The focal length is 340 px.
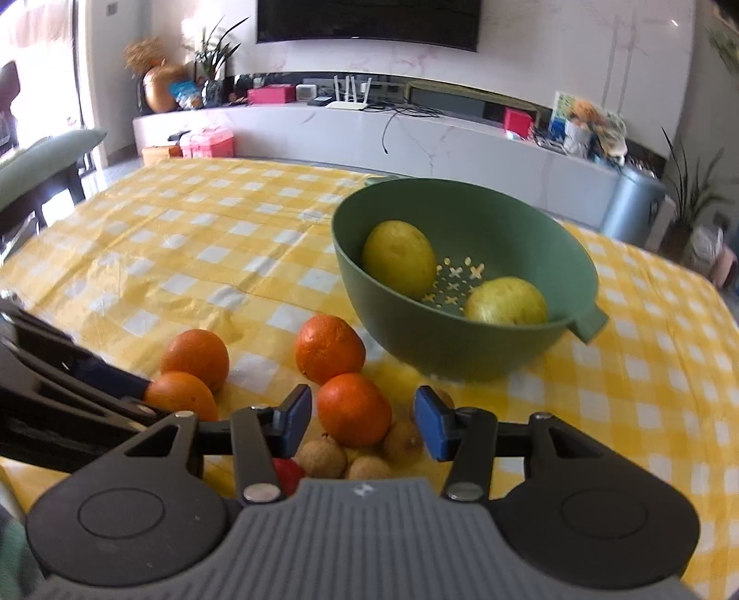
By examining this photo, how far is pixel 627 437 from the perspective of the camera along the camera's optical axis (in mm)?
194

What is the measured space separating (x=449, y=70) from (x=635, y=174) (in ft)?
3.408

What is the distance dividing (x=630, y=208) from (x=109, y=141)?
329.8 cm

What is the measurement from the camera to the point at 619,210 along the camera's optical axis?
3.848ft

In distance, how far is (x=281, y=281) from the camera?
30.7cm

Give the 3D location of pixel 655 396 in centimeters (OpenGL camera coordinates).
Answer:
(26.2, -7.7, -22.1)

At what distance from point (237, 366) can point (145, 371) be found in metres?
0.074

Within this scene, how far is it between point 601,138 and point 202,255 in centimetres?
186.4

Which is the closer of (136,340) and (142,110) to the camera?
(136,340)

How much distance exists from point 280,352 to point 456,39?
1728 mm

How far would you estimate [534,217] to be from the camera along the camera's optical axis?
0.278 m

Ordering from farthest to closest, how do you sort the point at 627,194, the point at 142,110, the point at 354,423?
the point at 142,110 → the point at 627,194 → the point at 354,423

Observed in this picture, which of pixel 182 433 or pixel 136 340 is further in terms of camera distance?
pixel 136 340

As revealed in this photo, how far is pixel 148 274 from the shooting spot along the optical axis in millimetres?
305

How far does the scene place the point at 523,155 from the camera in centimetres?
137.5

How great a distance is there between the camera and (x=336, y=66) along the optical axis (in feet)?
5.144

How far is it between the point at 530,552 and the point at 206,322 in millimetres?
269

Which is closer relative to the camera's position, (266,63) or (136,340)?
(136,340)

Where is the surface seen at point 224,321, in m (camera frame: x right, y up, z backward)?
(-0.111, -0.008, -0.263)

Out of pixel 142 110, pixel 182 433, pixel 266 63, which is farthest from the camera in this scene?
pixel 142 110

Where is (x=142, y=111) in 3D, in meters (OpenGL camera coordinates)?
(-1.610, 1.458, -1.827)

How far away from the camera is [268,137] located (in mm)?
1706

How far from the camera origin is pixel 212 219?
393 millimetres
